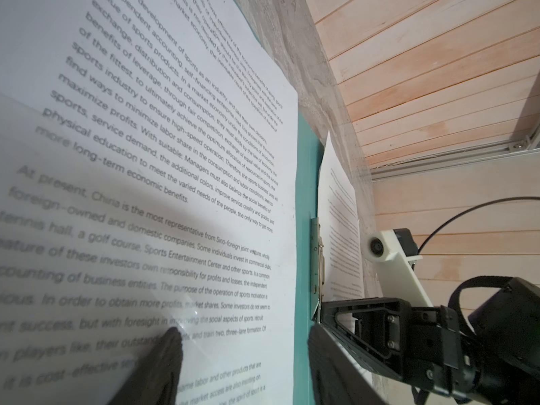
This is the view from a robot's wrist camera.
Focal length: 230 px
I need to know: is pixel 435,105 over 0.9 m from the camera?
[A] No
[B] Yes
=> A
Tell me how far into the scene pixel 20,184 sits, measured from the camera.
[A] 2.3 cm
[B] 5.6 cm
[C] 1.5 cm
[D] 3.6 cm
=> B
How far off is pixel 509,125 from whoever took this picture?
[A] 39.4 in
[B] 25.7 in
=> B
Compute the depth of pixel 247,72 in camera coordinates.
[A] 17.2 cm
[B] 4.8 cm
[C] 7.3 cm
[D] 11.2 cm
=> A
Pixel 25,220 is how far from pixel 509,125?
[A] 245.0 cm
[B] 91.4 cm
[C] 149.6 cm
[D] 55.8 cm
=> B
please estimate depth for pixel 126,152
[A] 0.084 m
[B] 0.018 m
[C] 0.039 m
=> A
